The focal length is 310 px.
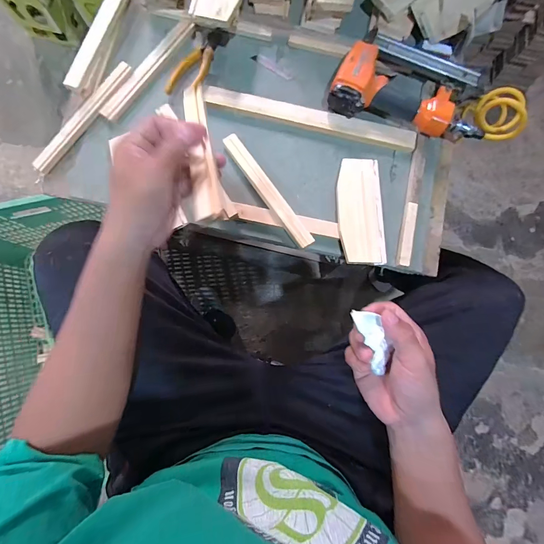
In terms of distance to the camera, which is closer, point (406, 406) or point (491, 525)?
point (406, 406)

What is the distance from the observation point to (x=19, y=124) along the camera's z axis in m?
1.08

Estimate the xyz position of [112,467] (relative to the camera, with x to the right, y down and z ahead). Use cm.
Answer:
(-21.7, 26.8, 43.0)

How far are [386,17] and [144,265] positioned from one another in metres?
0.60

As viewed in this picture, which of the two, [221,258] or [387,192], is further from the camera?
[221,258]

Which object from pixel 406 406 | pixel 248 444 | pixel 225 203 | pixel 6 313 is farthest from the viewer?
pixel 6 313

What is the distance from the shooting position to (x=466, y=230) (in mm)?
1034

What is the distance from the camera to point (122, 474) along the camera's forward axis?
418 millimetres

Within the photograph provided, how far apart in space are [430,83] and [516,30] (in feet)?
2.58

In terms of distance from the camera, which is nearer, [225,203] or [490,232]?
[225,203]

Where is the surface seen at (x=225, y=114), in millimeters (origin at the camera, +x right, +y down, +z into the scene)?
(-81, -276, 552)

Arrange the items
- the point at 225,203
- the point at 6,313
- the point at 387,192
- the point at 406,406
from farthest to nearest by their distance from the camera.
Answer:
the point at 6,313 → the point at 387,192 → the point at 225,203 → the point at 406,406

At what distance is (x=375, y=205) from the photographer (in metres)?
0.51

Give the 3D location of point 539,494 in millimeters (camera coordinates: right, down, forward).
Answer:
(795, 662, 936)

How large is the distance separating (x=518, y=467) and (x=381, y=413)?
37.69 inches

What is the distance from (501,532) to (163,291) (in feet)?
3.85

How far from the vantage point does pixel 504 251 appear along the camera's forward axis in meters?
1.04

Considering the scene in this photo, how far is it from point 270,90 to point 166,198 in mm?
385

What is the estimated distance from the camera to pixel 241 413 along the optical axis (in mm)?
438

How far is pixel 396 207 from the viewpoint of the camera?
0.54 meters

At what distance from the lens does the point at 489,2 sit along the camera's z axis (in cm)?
57.4

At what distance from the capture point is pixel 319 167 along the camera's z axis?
546 mm

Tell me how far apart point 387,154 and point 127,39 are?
50.3 centimetres
